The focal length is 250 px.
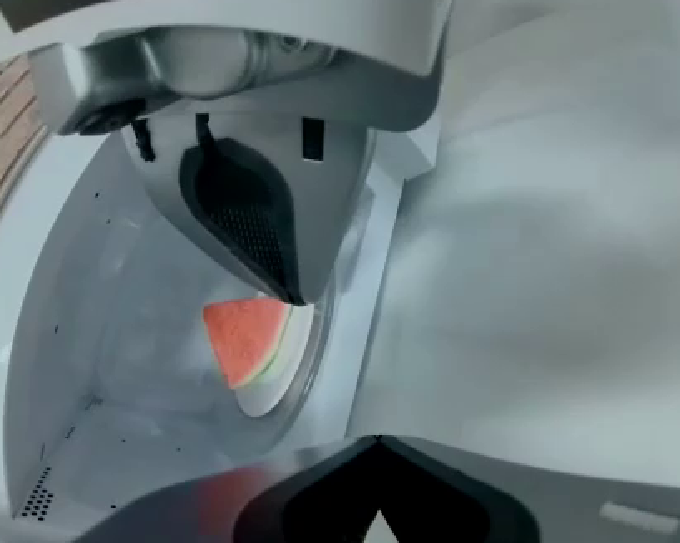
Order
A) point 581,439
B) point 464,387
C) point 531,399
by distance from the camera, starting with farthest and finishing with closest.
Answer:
point 464,387 > point 531,399 > point 581,439

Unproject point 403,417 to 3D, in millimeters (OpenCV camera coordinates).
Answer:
(45, 107, 159)

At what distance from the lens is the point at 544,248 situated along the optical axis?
0.13 metres

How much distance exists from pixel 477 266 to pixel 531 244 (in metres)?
0.04

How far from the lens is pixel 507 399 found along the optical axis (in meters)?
0.11

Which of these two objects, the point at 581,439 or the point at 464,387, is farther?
the point at 464,387

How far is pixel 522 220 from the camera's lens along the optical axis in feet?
0.49

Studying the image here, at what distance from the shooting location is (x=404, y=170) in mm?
232

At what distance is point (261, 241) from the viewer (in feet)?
0.39

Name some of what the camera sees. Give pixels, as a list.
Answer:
- white plate [263, 394]
- red watermelon slice [241, 339]

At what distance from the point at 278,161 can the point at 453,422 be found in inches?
6.60

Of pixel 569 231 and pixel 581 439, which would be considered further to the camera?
pixel 569 231

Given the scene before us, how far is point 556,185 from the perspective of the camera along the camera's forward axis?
0.14 m

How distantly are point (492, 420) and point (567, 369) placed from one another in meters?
0.05

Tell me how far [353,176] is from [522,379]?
5.42 inches

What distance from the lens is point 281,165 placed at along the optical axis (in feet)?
0.26

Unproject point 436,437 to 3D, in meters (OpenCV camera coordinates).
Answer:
(0.062, 0.110, 0.134)

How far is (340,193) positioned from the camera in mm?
80
